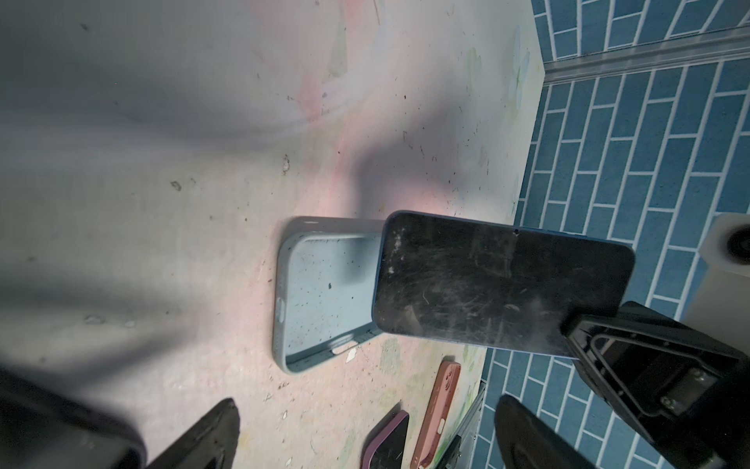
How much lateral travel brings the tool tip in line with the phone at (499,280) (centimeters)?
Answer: 7.2cm right
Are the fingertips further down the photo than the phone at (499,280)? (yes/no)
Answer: yes
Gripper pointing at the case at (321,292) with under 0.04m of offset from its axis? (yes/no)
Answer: yes
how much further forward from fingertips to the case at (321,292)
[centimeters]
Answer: 7.3cm
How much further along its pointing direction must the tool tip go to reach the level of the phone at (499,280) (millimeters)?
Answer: 55mm
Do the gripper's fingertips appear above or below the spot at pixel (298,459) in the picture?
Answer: above
